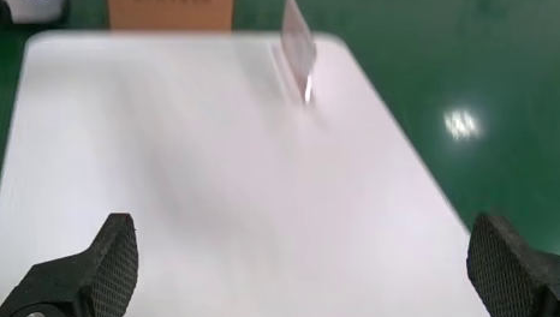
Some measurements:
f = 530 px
> How far is the small card stand at 297,47 from me, looking through this camera? Use millimetres.
866
> Let me know the depth of the surface at 338,199. Use millimetres.
648
> I want to know how far the surface at 292,126 is from the camera. Use millimetres.
757
> How far from the camera would you say the surface at 71,96 is? Use millimetres.
791
> Order the surface at 261,133 and the surface at 304,234 by distance to the camera: which is closest?
surface at 304,234
> Estimate how far the surface at 71,96 lies from the small card stand at 297,47 in the physical scene. Use millimetres.
359
> Quick sanity check: the surface at 34,196 more than 2000 mm out from the camera?
No
